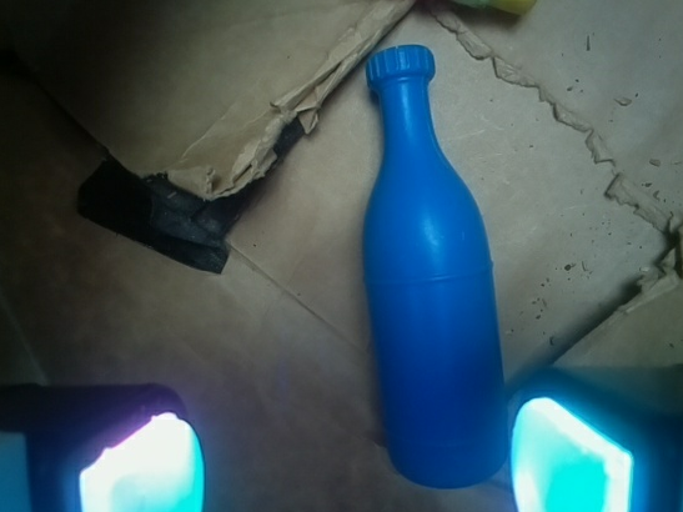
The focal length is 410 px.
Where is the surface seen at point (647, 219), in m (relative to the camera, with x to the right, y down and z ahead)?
(0.087, -0.011, 0.113)

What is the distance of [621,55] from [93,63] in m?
0.156

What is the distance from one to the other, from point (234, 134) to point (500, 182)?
0.076m

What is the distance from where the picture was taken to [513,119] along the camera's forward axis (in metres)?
0.117

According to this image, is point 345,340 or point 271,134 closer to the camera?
point 271,134

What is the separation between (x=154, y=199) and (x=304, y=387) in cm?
7.4

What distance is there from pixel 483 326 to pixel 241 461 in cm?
9.0

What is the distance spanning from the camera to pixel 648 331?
4.48 inches

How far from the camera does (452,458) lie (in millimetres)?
103

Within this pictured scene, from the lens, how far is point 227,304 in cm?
13.0

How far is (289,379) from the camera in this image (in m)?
0.131

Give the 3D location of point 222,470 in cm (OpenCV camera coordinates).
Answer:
(-3.9, 7.1, 13.2)

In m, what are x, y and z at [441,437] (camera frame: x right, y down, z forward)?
(0.025, 0.046, 0.103)

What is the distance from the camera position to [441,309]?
10.0 cm

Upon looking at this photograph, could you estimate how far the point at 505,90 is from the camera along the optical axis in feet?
0.380

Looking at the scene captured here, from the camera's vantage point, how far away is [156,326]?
0.129m

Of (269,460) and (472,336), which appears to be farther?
(269,460)

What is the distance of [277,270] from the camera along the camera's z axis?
129mm

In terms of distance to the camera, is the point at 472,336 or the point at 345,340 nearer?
the point at 472,336

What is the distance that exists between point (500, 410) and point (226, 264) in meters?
0.090

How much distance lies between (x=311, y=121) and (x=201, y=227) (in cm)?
4.5
